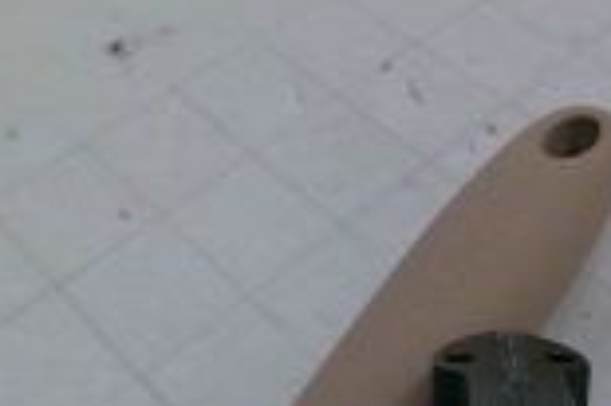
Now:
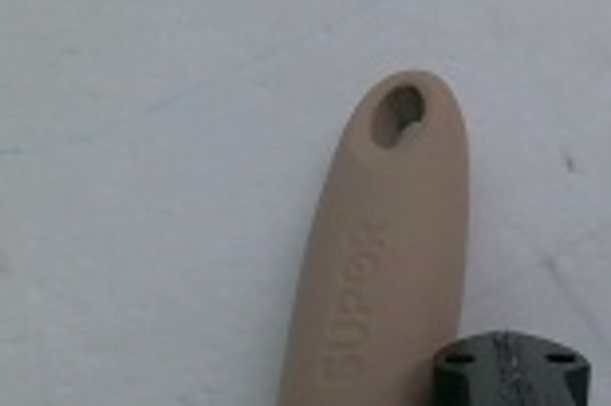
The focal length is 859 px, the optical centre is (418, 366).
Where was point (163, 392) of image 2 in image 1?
out of view
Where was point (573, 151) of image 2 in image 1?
[15, 125]
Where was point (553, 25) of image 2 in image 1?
[7, 39]
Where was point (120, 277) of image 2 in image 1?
out of view
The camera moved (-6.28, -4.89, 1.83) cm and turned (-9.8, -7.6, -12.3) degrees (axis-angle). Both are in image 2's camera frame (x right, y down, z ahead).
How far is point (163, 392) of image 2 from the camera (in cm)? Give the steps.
In image 1: out of view, so can't triangulate
Estimated depth ≈ 12.0 cm
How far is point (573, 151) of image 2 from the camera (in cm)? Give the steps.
In image 1: (15, 125)
Lens distortion: small
Corrected for the turn = (15, 125) rotated by (9.8, 7.6, 12.3) degrees = (199, -98)
Shift in x = 199 - 573 = -374 px
Pixels from centre = 199 - 418 = -219 px
Depth = (focal length × move right - pixels from centre × move ahead) / shift = (859 × (-6.28) - (-219) × 1.83) / (-374) = (-5394.52 - (-400.77)) / (-374) = -4993.75 / (-374) = 13.4 cm
